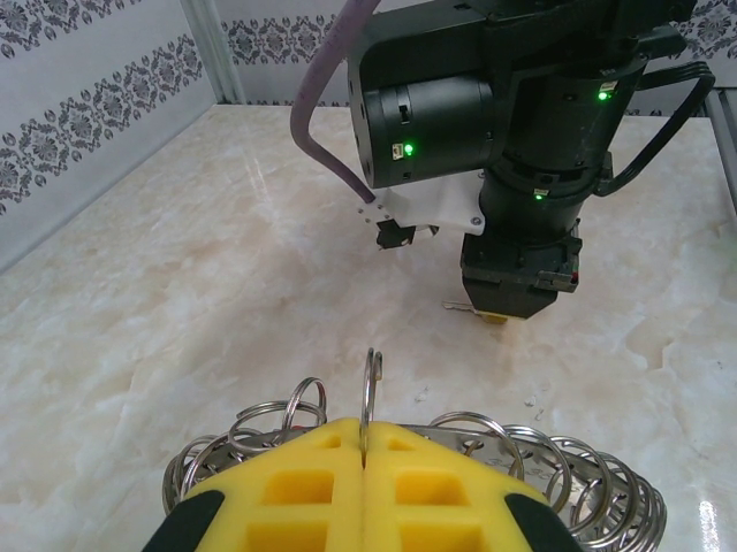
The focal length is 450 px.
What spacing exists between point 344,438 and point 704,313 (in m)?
0.355

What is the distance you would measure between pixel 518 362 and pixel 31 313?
45.6cm

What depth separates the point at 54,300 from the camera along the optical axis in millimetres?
453

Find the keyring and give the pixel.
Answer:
[599, 489]

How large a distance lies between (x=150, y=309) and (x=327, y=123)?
0.372m

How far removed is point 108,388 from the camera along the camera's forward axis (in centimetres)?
36.3

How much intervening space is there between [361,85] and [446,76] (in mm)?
34

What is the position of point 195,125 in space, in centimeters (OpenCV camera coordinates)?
(-26.3, -24.5, 71.7)

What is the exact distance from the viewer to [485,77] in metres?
0.178

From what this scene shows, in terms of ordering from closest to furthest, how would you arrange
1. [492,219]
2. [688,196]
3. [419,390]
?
[492,219] < [419,390] < [688,196]

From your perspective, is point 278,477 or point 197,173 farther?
point 197,173

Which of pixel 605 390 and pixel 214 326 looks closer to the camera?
pixel 605 390

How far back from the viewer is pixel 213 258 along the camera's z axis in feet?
1.520

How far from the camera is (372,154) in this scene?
18.2cm

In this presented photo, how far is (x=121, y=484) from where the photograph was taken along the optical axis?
0.992 feet

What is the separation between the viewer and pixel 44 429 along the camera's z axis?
34.3 centimetres

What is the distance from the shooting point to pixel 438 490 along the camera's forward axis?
2.86 inches

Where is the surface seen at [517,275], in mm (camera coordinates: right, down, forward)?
(88, -2, 254)
